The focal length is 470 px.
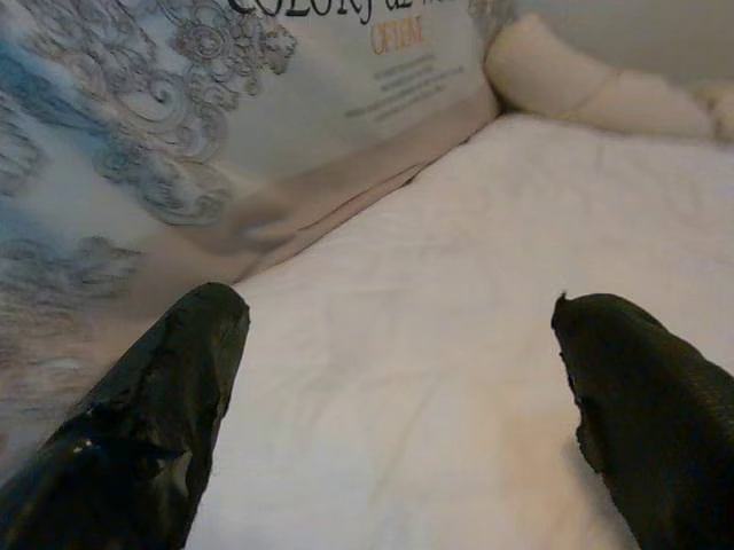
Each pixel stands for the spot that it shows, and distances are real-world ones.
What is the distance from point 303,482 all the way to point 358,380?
9.6 cm

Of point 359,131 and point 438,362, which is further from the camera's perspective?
point 359,131

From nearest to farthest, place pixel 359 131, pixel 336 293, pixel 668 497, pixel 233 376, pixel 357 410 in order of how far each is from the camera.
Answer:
pixel 668 497
pixel 233 376
pixel 357 410
pixel 336 293
pixel 359 131

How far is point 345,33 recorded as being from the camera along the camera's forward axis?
63.0cm

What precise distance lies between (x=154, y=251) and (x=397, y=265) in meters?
0.261

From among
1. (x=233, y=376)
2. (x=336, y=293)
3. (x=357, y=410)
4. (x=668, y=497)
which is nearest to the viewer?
(x=668, y=497)

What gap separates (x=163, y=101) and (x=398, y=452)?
0.366 metres

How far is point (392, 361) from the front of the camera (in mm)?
416

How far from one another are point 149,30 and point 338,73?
27.4cm

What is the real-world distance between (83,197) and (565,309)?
1.304ft

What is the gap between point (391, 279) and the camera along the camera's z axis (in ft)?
1.727

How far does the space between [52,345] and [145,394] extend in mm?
377

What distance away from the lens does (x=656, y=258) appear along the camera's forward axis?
586 mm

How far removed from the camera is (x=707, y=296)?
0.523 meters

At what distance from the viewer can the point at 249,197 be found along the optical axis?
0.540m

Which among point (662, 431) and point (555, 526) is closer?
point (662, 431)

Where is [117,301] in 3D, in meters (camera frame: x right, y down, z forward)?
(-0.227, 0.024, 0.430)

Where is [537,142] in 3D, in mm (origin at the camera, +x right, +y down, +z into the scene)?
(339, -262, 925)

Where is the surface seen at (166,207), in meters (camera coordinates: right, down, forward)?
(-0.189, -0.064, 0.447)

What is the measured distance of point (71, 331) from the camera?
39.0 centimetres

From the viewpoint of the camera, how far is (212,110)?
0.477m

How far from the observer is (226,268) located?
1.756 feet

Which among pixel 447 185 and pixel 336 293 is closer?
pixel 336 293
